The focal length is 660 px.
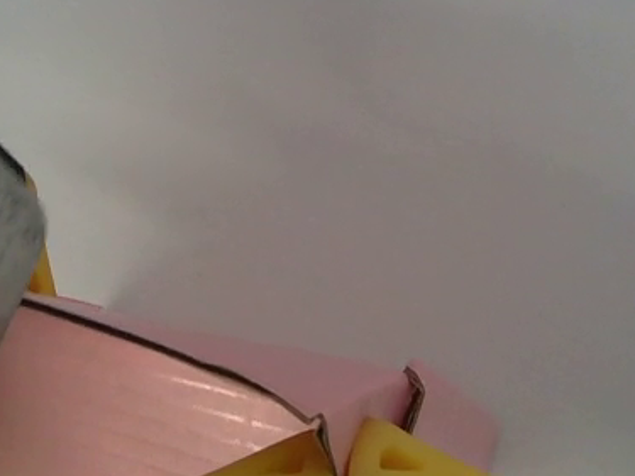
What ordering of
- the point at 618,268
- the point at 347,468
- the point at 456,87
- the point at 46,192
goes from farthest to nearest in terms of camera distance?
the point at 46,192, the point at 456,87, the point at 618,268, the point at 347,468

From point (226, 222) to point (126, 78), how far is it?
0.098m

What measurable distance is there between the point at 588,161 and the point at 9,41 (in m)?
0.294

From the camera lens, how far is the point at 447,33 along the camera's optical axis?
0.827 feet

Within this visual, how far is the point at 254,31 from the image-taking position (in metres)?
0.287

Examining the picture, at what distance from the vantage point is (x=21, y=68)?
1.094ft

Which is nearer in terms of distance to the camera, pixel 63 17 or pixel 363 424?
pixel 363 424

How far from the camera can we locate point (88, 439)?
0.412 ft

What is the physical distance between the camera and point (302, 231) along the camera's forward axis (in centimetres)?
24.3

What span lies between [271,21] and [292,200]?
90 millimetres

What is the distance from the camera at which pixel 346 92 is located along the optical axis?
0.848ft

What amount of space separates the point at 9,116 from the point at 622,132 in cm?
27.6

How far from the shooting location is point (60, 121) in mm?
309

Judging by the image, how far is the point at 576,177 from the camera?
21.5 centimetres

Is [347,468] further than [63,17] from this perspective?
No

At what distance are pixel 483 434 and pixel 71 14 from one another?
28.2 cm

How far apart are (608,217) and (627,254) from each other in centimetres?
1.3

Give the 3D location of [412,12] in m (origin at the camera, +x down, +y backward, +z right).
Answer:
(-0.091, -0.261, 0.038)

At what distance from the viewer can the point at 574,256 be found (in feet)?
0.675

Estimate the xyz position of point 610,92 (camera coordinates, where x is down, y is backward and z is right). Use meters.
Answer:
(-0.050, -0.221, 0.100)

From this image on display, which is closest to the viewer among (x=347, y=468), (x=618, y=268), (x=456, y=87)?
(x=347, y=468)

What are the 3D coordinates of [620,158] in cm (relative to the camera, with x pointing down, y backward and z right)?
(-2.6, -21.2, 9.9)
